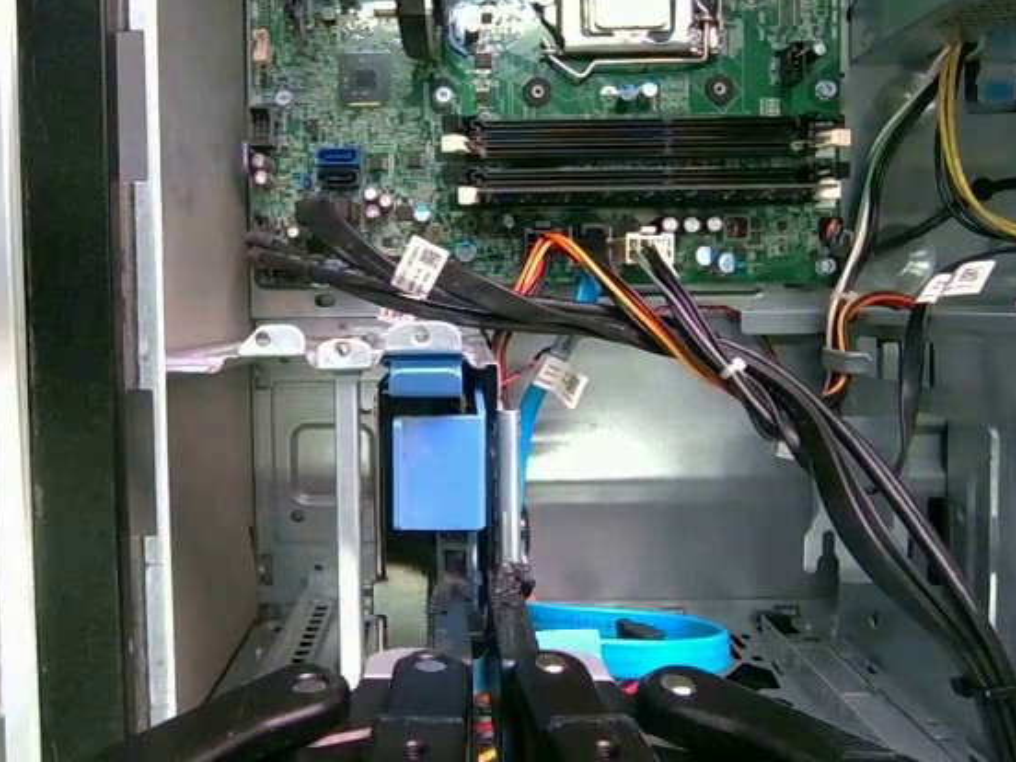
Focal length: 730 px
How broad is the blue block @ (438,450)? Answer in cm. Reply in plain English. A grasp on the blue block @ (438,450) requires a jaw opening of about 2.1 cm.
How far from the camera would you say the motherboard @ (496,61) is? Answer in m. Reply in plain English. From where the picture was taken, the motherboard @ (496,61) is about 0.300 m away.
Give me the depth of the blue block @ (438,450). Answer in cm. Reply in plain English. The depth of the blue block @ (438,450) is 16.5 cm.
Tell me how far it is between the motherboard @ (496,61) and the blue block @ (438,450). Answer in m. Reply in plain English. The motherboard @ (496,61) and the blue block @ (438,450) sit about 0.195 m from each other.
